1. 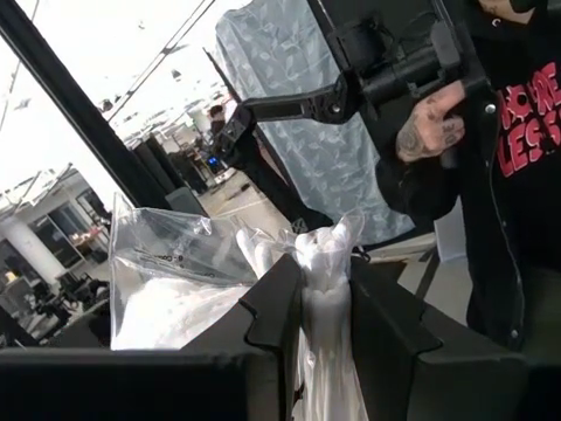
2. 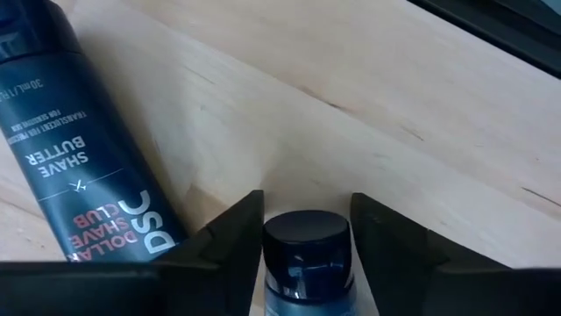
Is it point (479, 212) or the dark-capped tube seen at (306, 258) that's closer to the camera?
the dark-capped tube seen at (306, 258)
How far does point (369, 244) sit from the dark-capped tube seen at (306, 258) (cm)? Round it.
2 centimeters
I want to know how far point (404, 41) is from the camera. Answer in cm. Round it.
11 centimeters
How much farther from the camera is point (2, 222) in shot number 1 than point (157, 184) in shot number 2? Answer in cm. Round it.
294 centimeters
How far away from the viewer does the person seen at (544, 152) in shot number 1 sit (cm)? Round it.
44 centimeters
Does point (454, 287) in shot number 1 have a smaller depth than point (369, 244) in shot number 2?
nope
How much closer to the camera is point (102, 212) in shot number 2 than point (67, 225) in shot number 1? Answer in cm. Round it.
317 centimeters
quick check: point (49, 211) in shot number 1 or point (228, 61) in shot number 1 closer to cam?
point (228, 61) in shot number 1
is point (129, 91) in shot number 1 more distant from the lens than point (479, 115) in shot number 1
yep
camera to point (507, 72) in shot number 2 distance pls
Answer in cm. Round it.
11 centimeters
